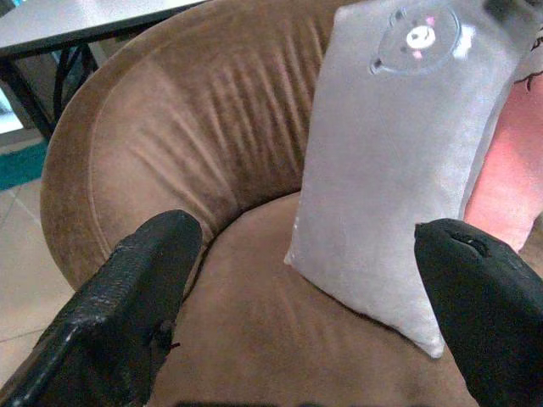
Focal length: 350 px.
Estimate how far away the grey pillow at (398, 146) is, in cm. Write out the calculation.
Physical size ≈ 21.1 cm
Edges: (312, 116), (477, 175)
Size in pixels = sqrt((477 - 312)^2 + (175 - 116)^2) = 175 px
Distance from the camera = focal length * physical size / size in pixels = 350 * 21.1 / 175 = 42.2 cm
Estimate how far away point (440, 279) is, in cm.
8.7
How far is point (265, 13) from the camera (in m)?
0.633
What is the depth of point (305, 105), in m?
0.671
